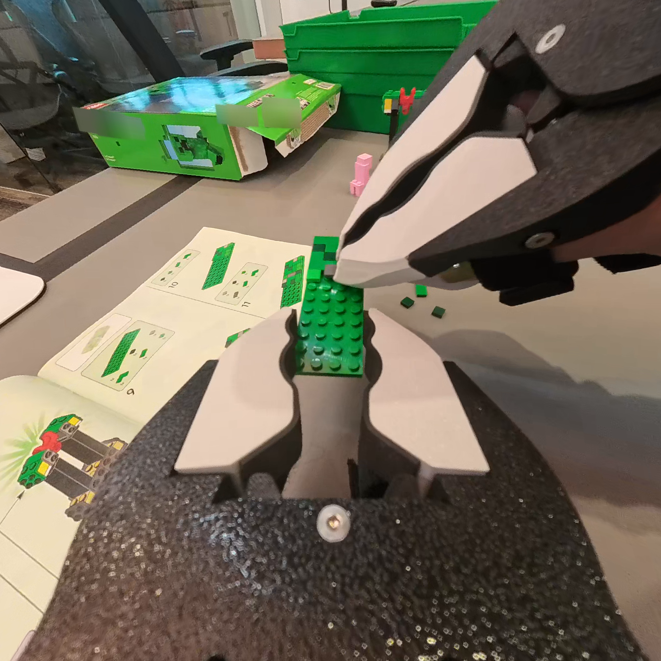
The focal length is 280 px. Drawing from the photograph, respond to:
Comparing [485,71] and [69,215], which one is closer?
[485,71]

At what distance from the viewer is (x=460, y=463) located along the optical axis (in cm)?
6.3

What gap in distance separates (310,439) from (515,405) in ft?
0.404

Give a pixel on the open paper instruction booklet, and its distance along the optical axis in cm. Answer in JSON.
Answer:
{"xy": [150, 322], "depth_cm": 22.7}

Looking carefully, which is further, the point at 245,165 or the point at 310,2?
the point at 310,2

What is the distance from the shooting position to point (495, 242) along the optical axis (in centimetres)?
7.4

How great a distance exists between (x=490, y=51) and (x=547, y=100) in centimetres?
3.9

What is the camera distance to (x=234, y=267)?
26.6 cm

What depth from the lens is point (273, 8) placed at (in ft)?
10.129

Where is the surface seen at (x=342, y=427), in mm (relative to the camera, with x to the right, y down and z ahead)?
(7, 57, 165)

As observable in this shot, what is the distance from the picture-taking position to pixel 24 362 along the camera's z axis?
212 mm

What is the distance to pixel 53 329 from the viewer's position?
0.765 feet

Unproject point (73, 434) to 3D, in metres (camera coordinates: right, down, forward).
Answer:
(-0.146, 0.059, 0.157)

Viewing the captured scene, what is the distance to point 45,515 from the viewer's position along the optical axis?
13.4 centimetres

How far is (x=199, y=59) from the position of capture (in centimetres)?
295.2

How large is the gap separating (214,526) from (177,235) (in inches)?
13.18

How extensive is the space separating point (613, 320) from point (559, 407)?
0.304ft

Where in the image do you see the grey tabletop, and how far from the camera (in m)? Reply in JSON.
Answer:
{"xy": [536, 357], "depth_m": 0.184}

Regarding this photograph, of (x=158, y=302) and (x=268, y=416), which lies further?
(x=158, y=302)
